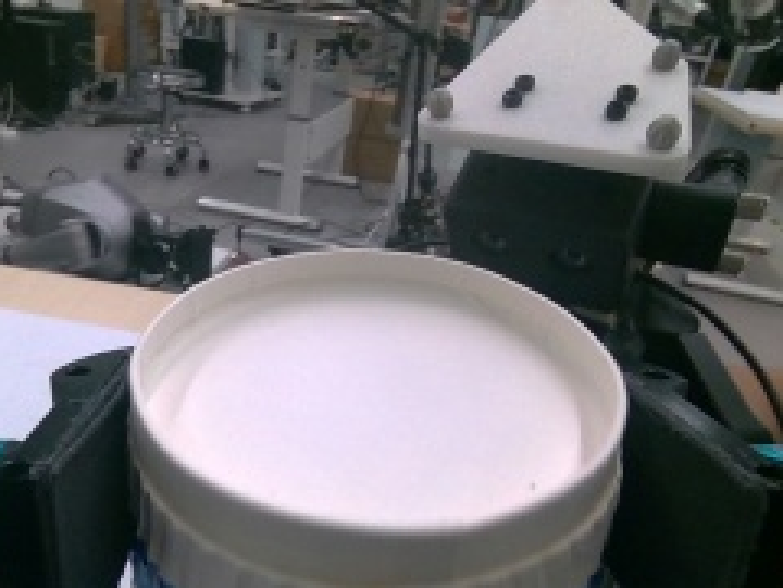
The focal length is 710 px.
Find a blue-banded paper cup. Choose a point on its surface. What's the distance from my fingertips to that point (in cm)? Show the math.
Where the fingertips would meet: at (359, 429), depth ≈ 11.2 cm
Blue-banded paper cup: at (376, 423), depth ≈ 8.6 cm
Ahead = object depth - fingertip depth = 8.6 - 11.2 = -2.6 cm
Right of the fingertips ≈ 0.0 cm
Down from the fingertips ≈ -0.2 cm
Straight-line distance = √(ahead² + right² + down²) = √((-2.6)² + 0.0² + (-0.2)²) = 2.6 cm
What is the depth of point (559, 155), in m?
0.14
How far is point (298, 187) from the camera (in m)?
2.61
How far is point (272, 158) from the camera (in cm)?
353.3
